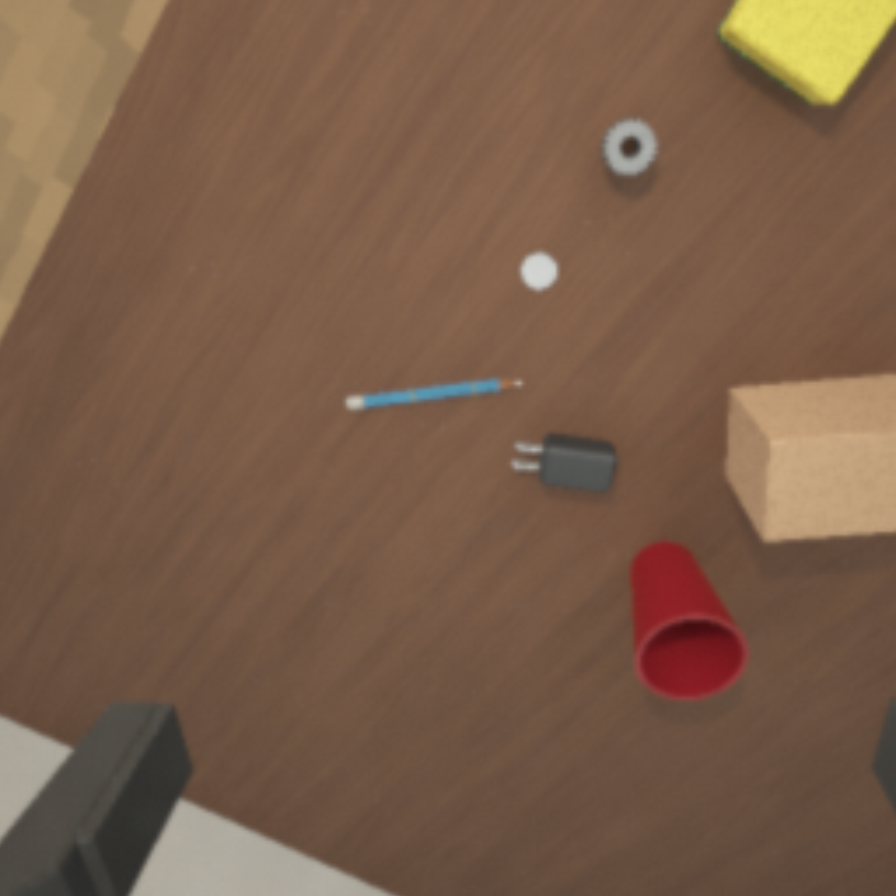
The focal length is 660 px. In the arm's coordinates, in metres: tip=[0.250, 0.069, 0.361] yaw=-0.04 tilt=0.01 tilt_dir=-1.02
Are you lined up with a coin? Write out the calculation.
Coin: at (540, 271)
Going straight down, the gripper lands at: (522, 281)
Error right in the image ~ 0.011 m
Error up in the image ~ 0.006 m
Image right, in the arm's axes = (cos(yaw), sin(yaw)) = (cos(-0.04), sin(-0.04)) = (0.999, -0.040)
Image up, in the arm's axes = (-sin(yaw), cos(yaw)) = (0.040, 0.999)
Move = error right * image right + error up * image up = 0.011 * (0.999, -0.040) + 0.006 * (0.040, 0.999) = (0.011, 0.006) m
Goal = tip + move = (0.250, 0.069) + (0.011, 0.006) = (0.261, 0.075) m
Distance to move = sqrt(0.011**2 + 0.006**2) = 0.013 m
Lined up (within 0.02 m)? 0.013 < 0.02, so yes
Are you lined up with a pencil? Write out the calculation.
Pencil: at (428, 393)
Going straight down, the gripper lands at: (522, 281)
Error right in the image ~ -0.058 m
Error up in the image ~ -0.066 m
Image right, in the arm's axes = (cos(yaw), sin(yaw)) = (cos(-0.04), sin(-0.04)) = (0.999, -0.040)
Image up, in the arm's axes = (-sin(yaw), cos(yaw)) = (0.040, 0.999)
Move = error right * image right + error up * image up = -0.058 * (0.999, -0.040) + (-0.066) * (0.040, 0.999) = (-0.061, -0.064) m
Goal = tip + move = (0.250, 0.069) + (-0.061, -0.064) = (0.189, 0.005) m
Distance to move = sqrt((-0.061)**2 + (-0.064)**2) = 0.088 m
Lined up (within 0.02 m)? 0.088 >= 0.02, so no
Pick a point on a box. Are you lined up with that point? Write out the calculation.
Box: at (848, 456)
Going straight down, the gripper lands at: (522, 281)
Error right in the image ~ 0.170 m
Error up in the image ~ -0.078 m
Image right, in the arm's axes = (cos(yaw), sin(yaw)) = (cos(-0.04), sin(-0.04)) = (0.999, -0.040)
Image up, in the arm's axes = (-sin(yaw), cos(yaw)) = (0.040, 0.999)
Move = error right * image right + error up * image up = 0.170 * (0.999, -0.040) + (-0.078) * (0.040, 0.999) = (0.167, -0.085) m
Goal = tip + move = (0.250, 0.069) + (0.167, -0.085) = (0.417, -0.016) m
Distance to move = sqrt(0.167**2 + (-0.085)**2) = 0.187 m
Lined up (within 0.02 m)? 0.187 >= 0.02, so no
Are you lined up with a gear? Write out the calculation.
Gear: at (614, 138)
Going straight down, the gripper lands at: (522, 281)
Error right in the image ~ 0.047 m
Error up in the image ~ 0.078 m
Image right, in the arm's axes = (cos(yaw), sin(yaw)) = (cos(-0.04), sin(-0.04)) = (0.999, -0.040)
Image up, in the arm's axes = (-sin(yaw), cos(yaw)) = (0.040, 0.999)
Move = error right * image right + error up * image up = 0.047 * (0.999, -0.040) + 0.078 * (0.040, 0.999) = (0.050, 0.076) m
Goal = tip + move = (0.250, 0.069) + (0.050, 0.076) = (0.300, 0.145) m
Distance to move = sqrt(0.050**2 + 0.076**2) = 0.091 m
Lined up (within 0.02 m)? 0.091 >= 0.02, so no
